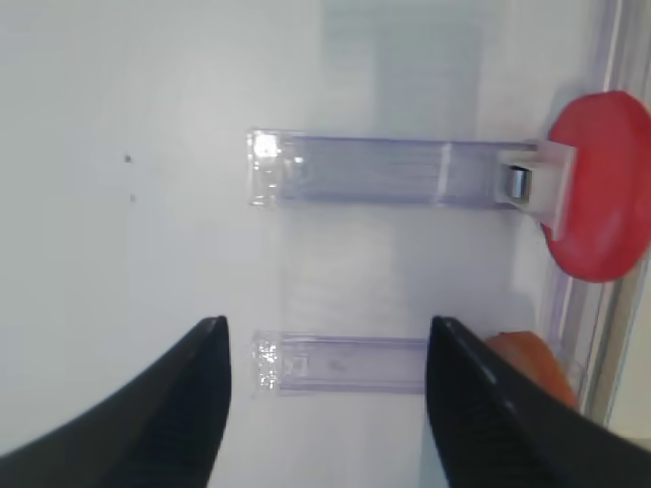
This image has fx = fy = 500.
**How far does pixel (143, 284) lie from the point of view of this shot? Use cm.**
about 27.5 cm

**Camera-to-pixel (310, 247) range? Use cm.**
about 27.2 cm

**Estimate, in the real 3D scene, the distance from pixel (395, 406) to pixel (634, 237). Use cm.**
about 17.0 cm

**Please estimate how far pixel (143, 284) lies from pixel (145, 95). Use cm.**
about 10.1 cm

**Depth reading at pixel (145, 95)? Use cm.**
about 24.8 cm

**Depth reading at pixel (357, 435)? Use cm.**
about 30.5 cm

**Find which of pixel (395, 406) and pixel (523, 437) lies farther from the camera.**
pixel (395, 406)

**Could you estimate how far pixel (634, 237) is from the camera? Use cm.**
about 19.1 cm

